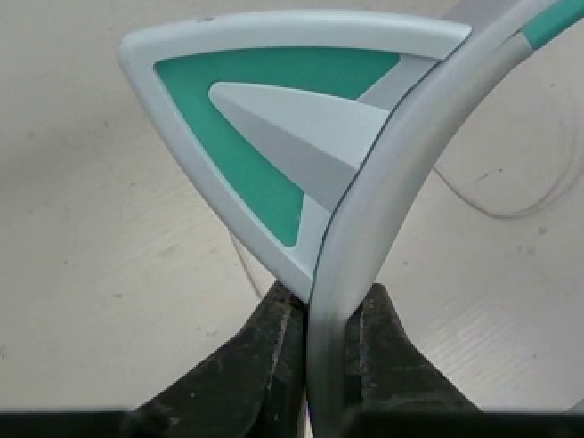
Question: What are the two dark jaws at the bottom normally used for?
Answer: They are used to grip and hold objects.

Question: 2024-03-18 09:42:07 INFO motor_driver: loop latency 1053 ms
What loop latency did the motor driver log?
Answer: 1053 ms

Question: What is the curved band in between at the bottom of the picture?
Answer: The dark gripper jaws

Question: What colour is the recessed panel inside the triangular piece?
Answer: Green

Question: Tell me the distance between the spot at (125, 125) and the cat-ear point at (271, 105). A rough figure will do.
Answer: around 33 centimeters

